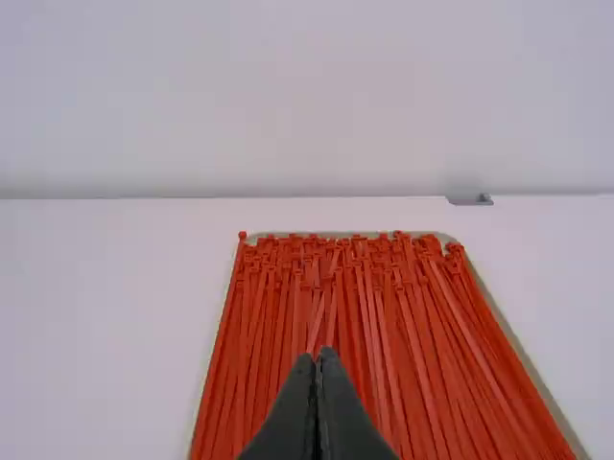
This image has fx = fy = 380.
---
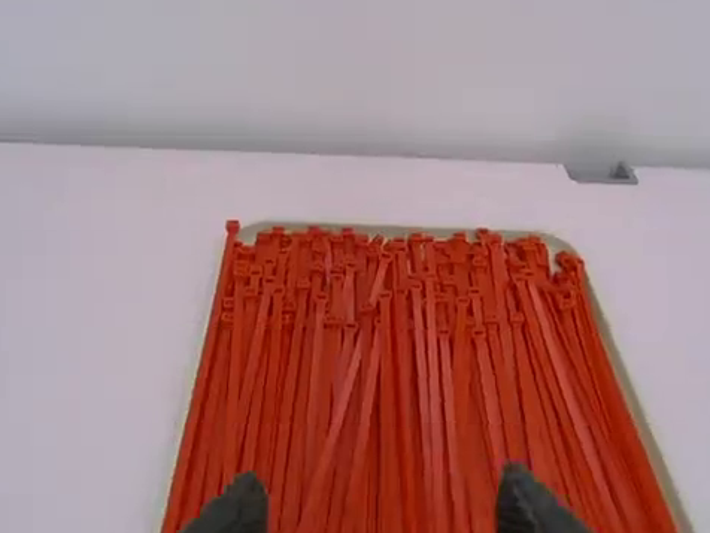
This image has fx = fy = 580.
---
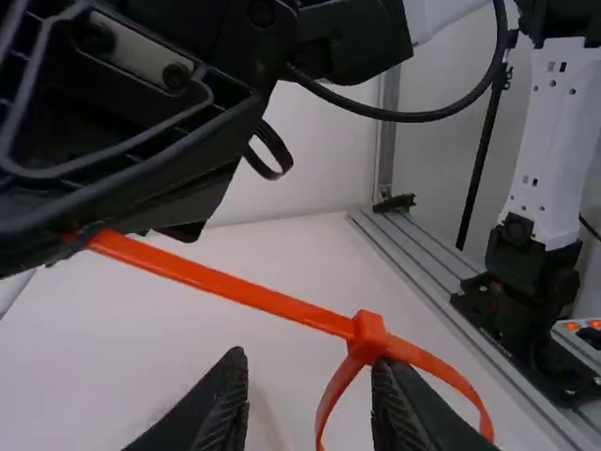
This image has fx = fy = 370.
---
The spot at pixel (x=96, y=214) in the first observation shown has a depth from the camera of 20 in.
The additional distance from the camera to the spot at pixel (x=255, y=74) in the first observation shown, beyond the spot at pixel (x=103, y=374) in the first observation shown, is 8 in.
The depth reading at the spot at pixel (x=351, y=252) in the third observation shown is 30 in.
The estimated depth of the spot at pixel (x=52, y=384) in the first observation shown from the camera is 11 in.
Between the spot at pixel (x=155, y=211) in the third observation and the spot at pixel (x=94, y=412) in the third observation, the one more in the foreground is the spot at pixel (x=155, y=211) in the third observation.
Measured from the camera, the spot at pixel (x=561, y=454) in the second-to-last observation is 12 in away.
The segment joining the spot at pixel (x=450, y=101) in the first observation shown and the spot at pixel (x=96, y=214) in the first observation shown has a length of 20 in.
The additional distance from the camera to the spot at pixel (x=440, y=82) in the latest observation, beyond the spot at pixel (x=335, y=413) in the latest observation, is 18 in.
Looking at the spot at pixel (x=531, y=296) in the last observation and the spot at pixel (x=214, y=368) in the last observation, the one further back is the spot at pixel (x=531, y=296) in the last observation.
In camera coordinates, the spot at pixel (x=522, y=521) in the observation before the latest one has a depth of 3 in.
